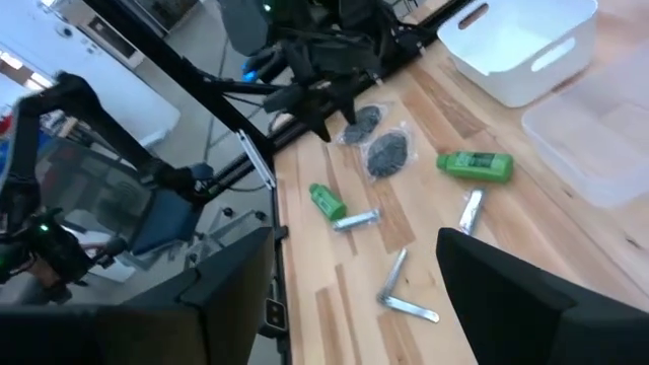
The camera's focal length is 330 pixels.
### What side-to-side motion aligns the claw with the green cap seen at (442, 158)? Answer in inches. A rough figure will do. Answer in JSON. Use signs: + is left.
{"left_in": -6}

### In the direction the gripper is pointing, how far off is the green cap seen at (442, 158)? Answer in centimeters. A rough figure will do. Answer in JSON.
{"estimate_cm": 37}

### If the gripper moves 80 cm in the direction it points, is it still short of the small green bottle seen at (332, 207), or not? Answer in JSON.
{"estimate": false}

